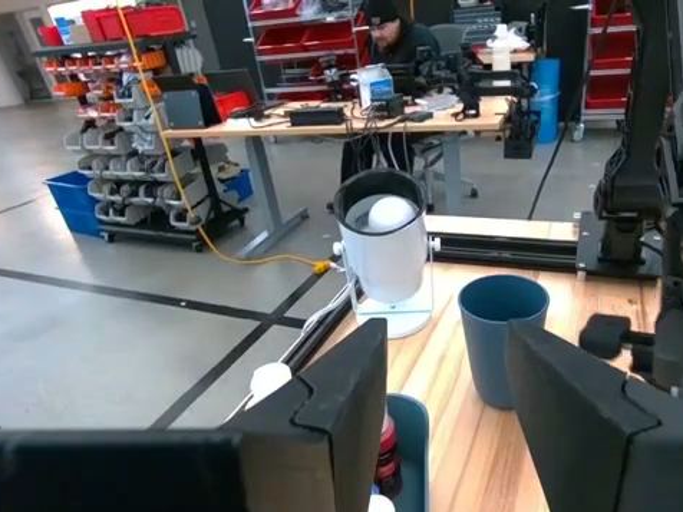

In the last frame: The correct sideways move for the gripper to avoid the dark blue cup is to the left.
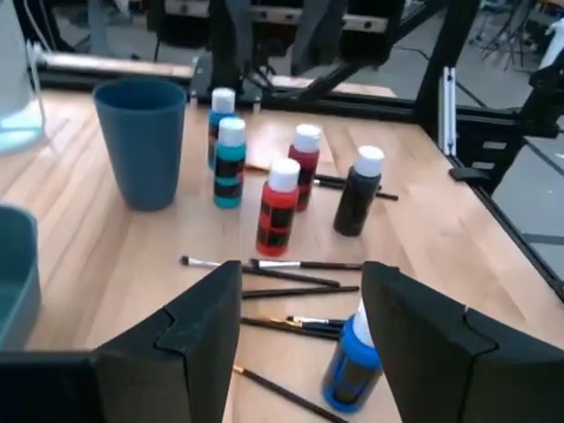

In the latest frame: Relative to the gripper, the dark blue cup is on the left.
